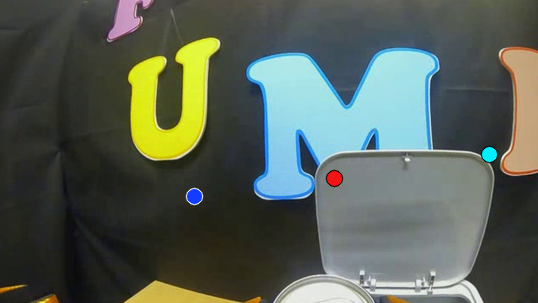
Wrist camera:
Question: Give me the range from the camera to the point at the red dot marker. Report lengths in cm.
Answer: Approximately 27.0 cm.

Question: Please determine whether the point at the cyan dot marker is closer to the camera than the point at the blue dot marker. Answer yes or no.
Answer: Yes.

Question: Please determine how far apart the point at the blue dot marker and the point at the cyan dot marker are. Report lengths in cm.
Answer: Approximately 62.4 cm.

